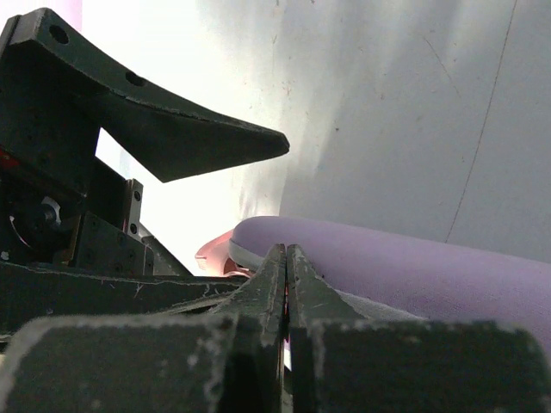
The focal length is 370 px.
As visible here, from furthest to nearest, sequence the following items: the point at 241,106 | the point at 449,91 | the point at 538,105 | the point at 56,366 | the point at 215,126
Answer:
the point at 241,106 > the point at 215,126 > the point at 449,91 > the point at 538,105 > the point at 56,366

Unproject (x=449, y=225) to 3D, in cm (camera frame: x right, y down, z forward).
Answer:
(7.9, 0.9, 16.4)

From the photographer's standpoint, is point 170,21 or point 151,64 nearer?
point 170,21

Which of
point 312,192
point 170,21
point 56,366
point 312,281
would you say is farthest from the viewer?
point 170,21

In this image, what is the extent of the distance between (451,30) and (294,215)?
137mm

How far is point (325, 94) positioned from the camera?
0.215 m

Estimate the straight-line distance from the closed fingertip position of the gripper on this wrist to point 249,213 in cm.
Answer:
14.0

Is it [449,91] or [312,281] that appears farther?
[449,91]

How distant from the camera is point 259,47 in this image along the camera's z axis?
0.852ft

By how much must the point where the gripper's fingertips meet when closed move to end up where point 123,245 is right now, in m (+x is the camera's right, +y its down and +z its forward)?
(-0.078, 0.001, 0.033)

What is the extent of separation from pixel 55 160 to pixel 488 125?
179 mm

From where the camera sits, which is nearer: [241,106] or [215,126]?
[215,126]

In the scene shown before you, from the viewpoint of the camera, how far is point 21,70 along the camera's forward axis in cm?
14.8

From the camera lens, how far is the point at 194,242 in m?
0.363

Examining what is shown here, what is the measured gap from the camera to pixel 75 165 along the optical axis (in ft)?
0.538

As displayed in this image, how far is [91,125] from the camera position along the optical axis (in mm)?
177

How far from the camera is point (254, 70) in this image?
0.874ft

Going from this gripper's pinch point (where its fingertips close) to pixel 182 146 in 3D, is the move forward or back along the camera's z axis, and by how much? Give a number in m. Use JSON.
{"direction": "forward", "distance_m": 0.045}

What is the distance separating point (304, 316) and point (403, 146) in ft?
0.422

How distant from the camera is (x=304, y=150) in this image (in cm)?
23.4

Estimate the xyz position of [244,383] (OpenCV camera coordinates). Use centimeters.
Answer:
(-0.3, 1.8, 3.8)

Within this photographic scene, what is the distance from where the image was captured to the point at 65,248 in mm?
159

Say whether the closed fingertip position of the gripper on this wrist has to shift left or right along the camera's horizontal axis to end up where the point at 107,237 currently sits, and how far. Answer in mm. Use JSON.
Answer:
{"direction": "left", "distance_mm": 82}

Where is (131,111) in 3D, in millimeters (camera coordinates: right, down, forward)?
(-66, -43, 171)

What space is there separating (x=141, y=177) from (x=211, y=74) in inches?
7.78

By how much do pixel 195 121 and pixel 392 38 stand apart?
0.342 ft

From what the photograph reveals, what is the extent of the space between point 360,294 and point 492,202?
71mm
